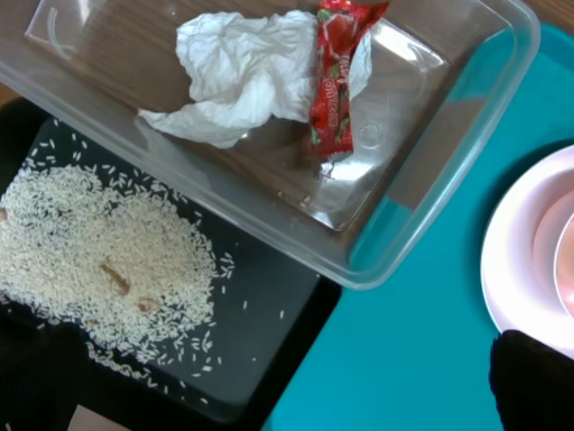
In the plane normal to the approach direction, the tool must move to align with the red wrapper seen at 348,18 by 1.6 inches to the right and 2.1 inches up.
To line up with the teal tray seen at 392,372, the gripper must shift right.
Reaching the white napkin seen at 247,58 means the fingers travel 1.1 inches to the left, 1.2 inches up and 8.7 inches forward.
Right now, the black tray seen at 273,282 is 9.8 inches from the gripper tips.
